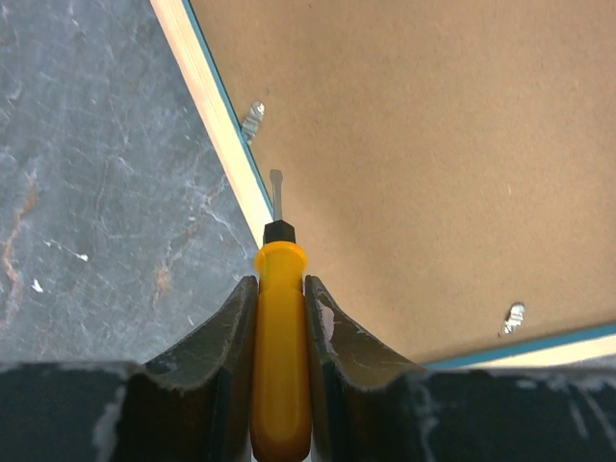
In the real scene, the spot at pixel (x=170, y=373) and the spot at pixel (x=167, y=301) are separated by 23 centimeters, point to point.
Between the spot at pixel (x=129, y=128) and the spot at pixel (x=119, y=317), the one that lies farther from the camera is the spot at pixel (x=119, y=317).
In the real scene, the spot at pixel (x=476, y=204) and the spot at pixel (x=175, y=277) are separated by 19 centimeters, point to point.
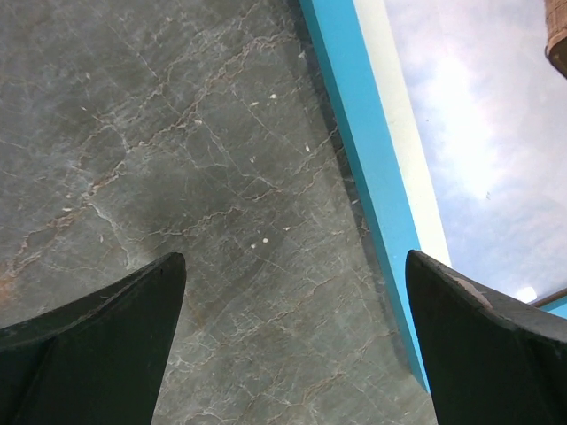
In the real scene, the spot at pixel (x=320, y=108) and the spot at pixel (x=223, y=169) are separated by 6 centimeters, point to point.
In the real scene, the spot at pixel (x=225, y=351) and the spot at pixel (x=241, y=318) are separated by 2 centimeters, point to point.
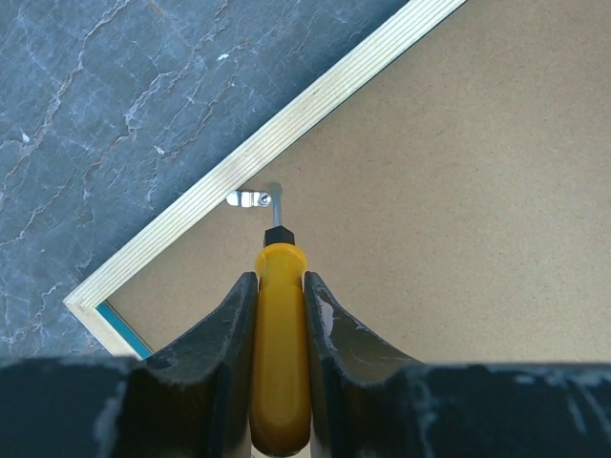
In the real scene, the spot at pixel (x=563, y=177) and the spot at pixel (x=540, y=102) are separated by 4 centimeters, point to point.
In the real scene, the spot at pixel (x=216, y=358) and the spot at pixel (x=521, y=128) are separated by 18 centimeters, point to point.
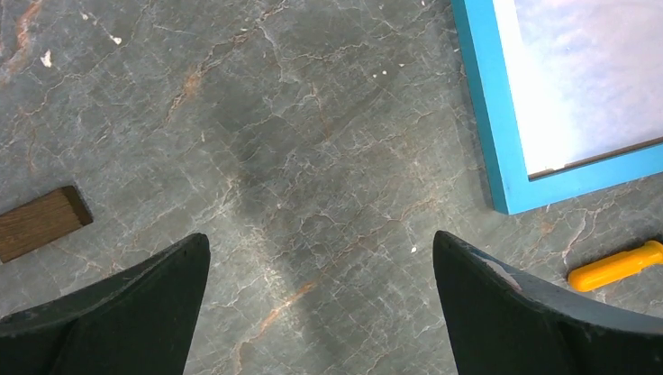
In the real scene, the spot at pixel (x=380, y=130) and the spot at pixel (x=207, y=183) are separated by 13 centimeters, point to point.
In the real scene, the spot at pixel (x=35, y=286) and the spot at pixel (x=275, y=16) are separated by 26 centimeters, point to point.
